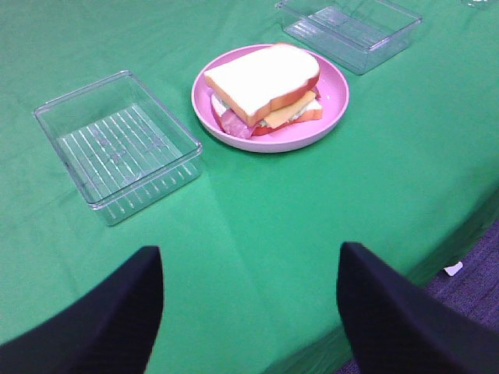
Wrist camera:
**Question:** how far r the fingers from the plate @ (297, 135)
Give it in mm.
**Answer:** The separation between the fingertips and the plate @ (297, 135) measures 386 millimetres.

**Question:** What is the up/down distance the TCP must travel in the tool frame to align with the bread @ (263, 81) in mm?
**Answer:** In the wrist camera image, the vertical offset of the bread @ (263, 81) from the gripper's pointing line is 4 millimetres up.

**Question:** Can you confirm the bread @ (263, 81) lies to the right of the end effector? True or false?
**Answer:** true

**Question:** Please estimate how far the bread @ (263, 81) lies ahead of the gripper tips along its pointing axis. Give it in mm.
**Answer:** In the pointing direction, the distance still to close between the jaws and the bread @ (263, 81) is 394 millimetres.

